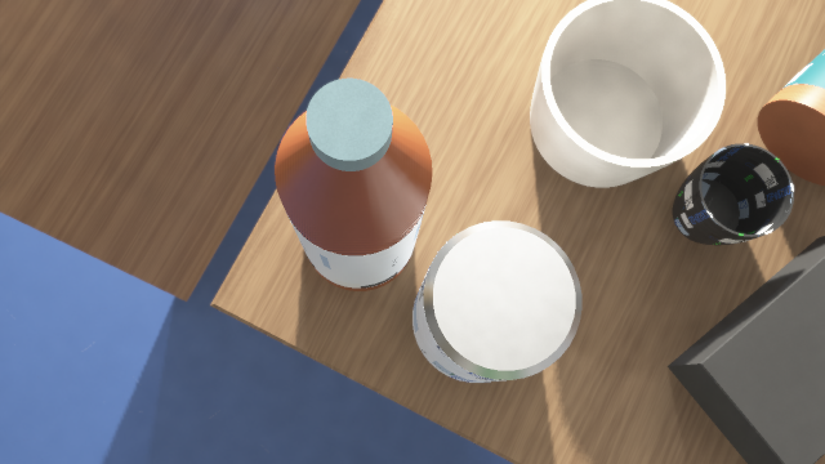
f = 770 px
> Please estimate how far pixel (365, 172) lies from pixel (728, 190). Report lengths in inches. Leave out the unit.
11.3
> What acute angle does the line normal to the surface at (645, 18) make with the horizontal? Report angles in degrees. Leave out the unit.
5
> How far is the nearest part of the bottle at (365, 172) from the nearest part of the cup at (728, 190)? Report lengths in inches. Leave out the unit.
6.1
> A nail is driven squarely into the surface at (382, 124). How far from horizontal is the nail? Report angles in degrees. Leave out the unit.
90
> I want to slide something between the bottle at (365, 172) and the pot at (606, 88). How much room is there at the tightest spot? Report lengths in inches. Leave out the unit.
3.3
